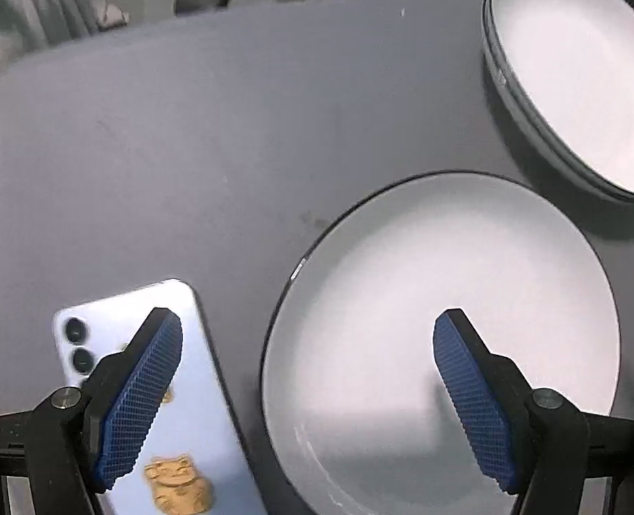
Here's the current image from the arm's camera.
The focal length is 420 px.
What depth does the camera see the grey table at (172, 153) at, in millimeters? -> 186 millimeters.
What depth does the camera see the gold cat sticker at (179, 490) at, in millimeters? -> 156 millimeters.
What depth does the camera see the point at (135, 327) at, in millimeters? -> 167 millimeters.
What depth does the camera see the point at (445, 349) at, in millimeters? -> 108 millimeters.
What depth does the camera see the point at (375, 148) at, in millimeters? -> 199 millimeters.
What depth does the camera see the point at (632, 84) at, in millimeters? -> 213 millimeters.
